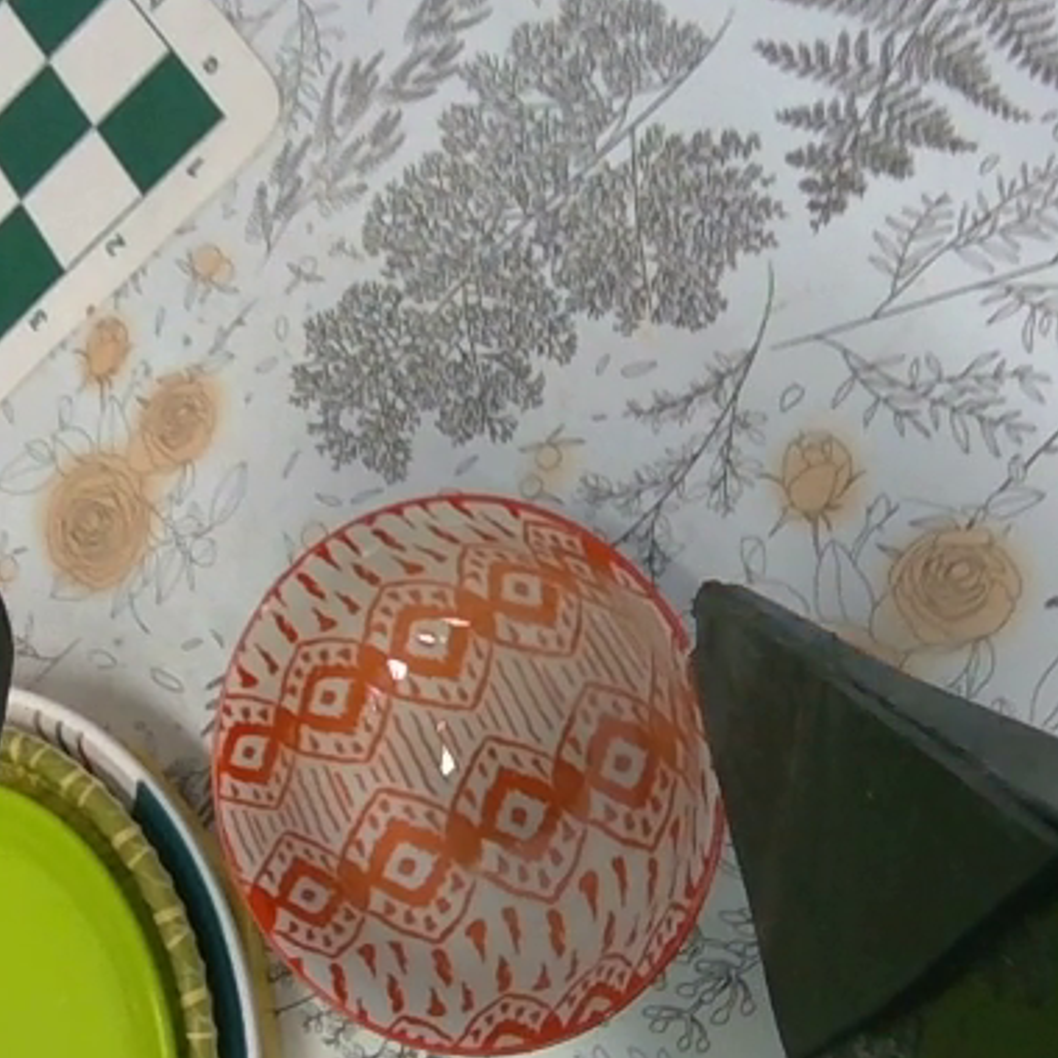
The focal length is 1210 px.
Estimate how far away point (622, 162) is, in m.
0.327
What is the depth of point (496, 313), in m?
0.334
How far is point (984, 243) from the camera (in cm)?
28.4
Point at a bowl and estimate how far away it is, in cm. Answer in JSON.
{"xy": [460, 761], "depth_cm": 30.7}
